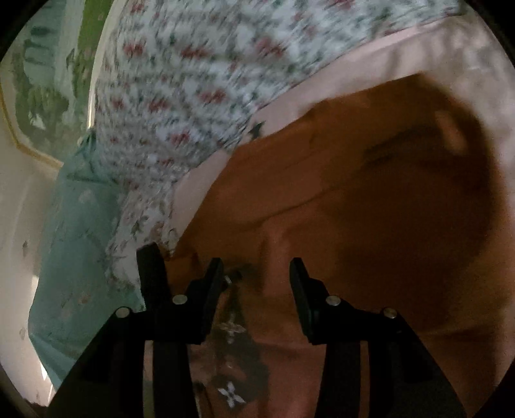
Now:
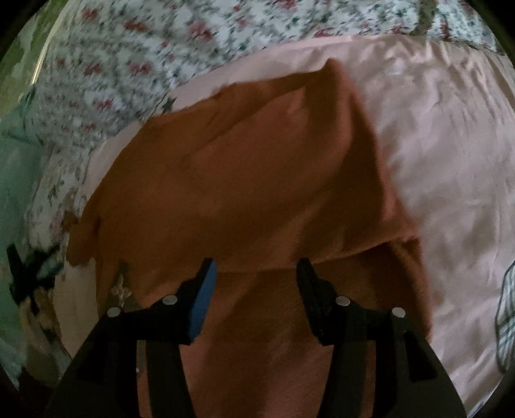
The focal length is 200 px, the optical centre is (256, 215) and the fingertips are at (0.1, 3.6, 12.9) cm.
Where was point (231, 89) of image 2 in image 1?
[324, 106]
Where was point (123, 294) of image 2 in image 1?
[235, 330]
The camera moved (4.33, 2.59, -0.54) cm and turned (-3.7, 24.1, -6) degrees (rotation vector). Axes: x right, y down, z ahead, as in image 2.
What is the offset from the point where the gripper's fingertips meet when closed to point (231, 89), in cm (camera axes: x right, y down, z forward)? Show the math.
In image 1: (324, 106)
Lens distortion: too large to triangulate
Estimated depth: about 23.5 cm
Right of the camera: about -3.4 cm
Down from the camera: about -17.4 cm
Offset = (right, down, depth) - fingertips = (-3.4, -17.4, 23.5) - (0.1, 3.6, 12.9) = (-3.5, -21.0, 10.6) cm
Is that point where the fingertips would close? no
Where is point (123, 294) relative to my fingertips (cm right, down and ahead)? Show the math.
In image 1: (235, 330)
Lens distortion: too large to triangulate
Estimated depth: about 23.1 cm
Right of the camera: about -19.7 cm
Down from the camera: about 11.8 cm
Offset = (right, down, depth) - fingertips = (-19.7, 11.8, 23.1) - (0.1, 3.6, 12.9) = (-19.8, 8.2, 10.2) cm
Is that point where the fingertips would close? no
